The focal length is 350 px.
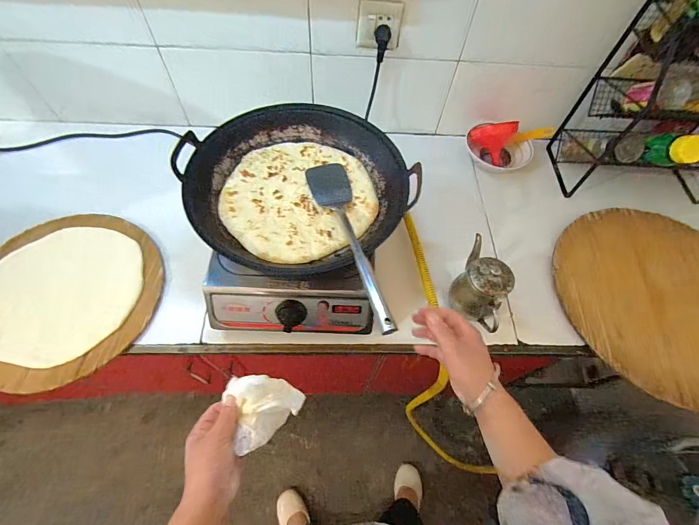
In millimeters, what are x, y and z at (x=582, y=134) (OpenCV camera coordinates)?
(570, -314, 846)

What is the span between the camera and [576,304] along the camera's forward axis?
694 millimetres

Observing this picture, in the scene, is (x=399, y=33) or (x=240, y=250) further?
(x=399, y=33)

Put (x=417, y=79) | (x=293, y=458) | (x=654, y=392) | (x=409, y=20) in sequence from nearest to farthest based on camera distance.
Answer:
1. (x=654, y=392)
2. (x=409, y=20)
3. (x=417, y=79)
4. (x=293, y=458)

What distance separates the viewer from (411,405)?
1097 mm

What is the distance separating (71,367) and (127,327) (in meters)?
0.107

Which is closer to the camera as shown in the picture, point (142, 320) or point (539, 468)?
point (539, 468)

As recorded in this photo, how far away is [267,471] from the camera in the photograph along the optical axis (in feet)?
3.835

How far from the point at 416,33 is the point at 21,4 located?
0.822 m

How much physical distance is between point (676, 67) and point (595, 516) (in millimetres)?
767

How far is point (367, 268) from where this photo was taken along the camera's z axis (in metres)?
0.505

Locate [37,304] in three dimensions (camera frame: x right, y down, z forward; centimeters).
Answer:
(-58.1, 7.8, 64.2)

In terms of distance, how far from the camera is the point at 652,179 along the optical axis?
90.2cm

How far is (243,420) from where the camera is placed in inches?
17.34

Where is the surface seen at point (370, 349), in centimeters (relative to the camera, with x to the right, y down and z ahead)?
(3.8, 16.1, 64.0)

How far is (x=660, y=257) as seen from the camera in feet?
2.514

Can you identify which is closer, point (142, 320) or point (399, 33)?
point (142, 320)

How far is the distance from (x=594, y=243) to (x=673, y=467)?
0.454 meters

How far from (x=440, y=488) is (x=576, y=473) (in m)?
1.001

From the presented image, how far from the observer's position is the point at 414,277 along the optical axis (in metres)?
0.697

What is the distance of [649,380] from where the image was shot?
0.628 metres

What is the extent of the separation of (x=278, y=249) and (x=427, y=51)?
56.6 centimetres

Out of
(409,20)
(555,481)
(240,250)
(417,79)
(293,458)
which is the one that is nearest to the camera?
(555,481)
